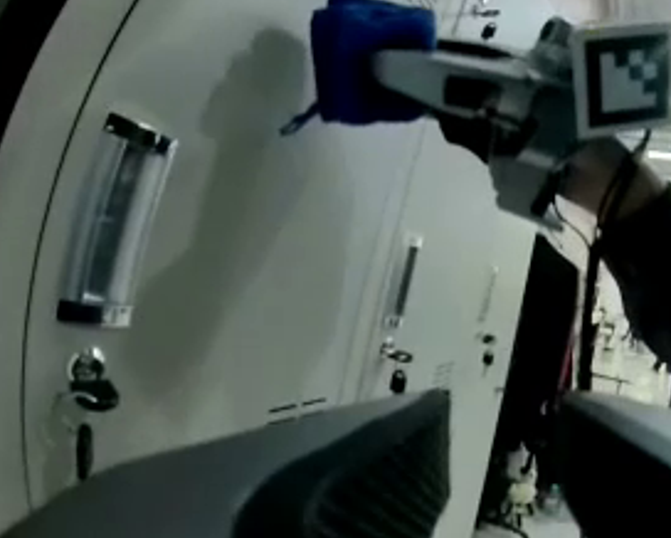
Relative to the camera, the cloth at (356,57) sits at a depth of 0.206 m.
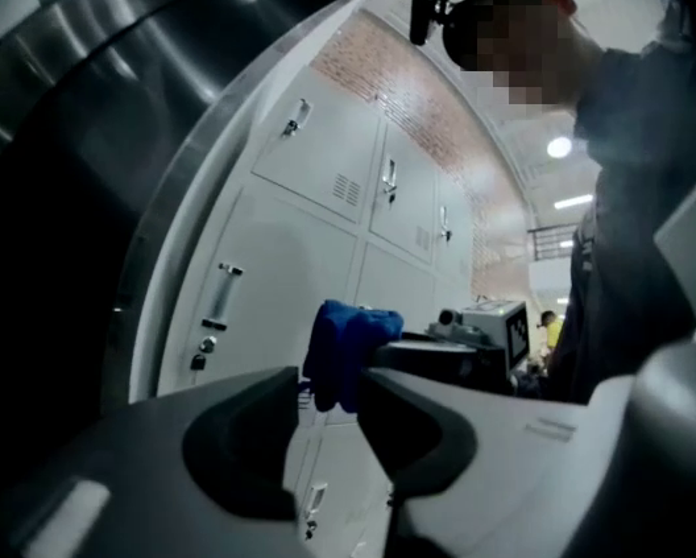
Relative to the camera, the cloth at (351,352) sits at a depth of 0.120 m.
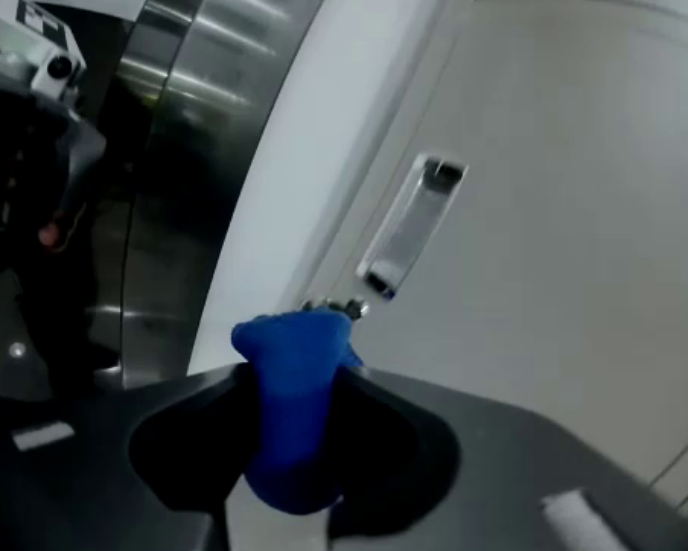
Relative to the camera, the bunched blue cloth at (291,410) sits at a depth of 0.075 m.
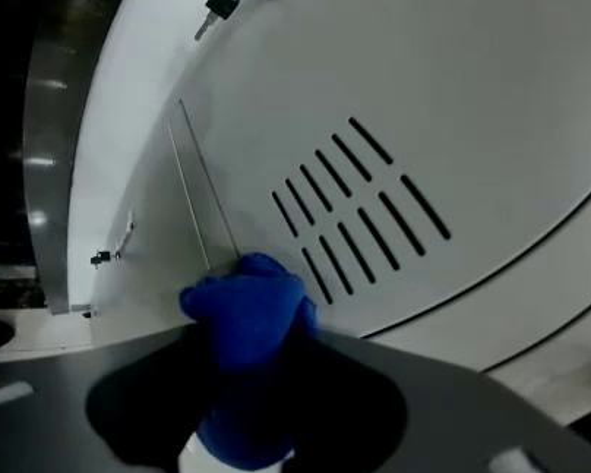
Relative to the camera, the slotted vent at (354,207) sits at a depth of 0.091 m.
